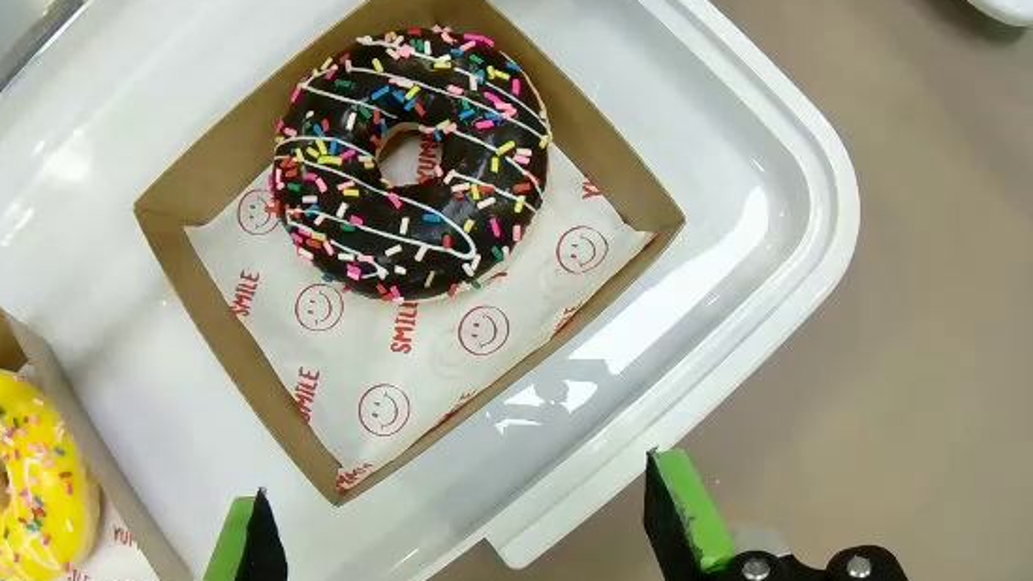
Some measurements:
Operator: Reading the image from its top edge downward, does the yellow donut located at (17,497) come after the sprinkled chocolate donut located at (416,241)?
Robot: Yes
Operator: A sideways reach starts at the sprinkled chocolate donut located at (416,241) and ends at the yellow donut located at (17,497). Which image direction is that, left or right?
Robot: Left
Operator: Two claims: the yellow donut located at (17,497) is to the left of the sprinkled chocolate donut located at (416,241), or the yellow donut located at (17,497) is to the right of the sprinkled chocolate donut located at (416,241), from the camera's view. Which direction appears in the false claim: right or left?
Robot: Right
